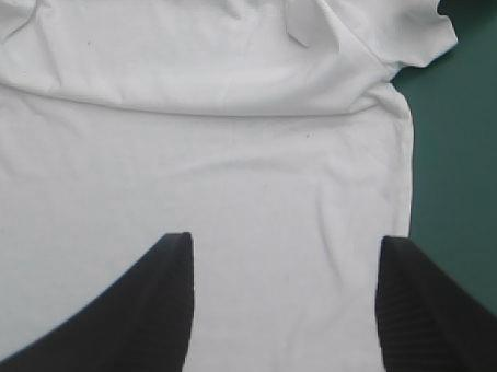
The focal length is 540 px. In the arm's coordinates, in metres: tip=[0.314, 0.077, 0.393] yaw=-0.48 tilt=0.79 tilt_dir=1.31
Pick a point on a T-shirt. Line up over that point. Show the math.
T-shirt: at (172, 146)
Spot straight below the gripper: (366, 336)
Error right in the picture: about -0.166 m
Error up in the picture: about 0.161 m
Picture right, in the arm's axes = (cos(yaw), sin(yaw)) = (cos(-0.48), sin(-0.48)) = (0.887, -0.462)
Picture up, in the arm's axes = (-sin(yaw), cos(yaw)) = (0.462, 0.887)
Move = error right * picture right + error up * picture up = -0.166 * (0.887, -0.462) + 0.161 * (0.462, 0.887) = (-0.073, 0.219) m
Goal = tip + move = (0.314, 0.077) + (-0.073, 0.219) = (0.241, 0.296) m
Length of the move = sqrt((-0.073)^2 + 0.219^2) = 0.231 m
Lined up before moving (within 0.02 m)? 0.231 >= 0.02, so no
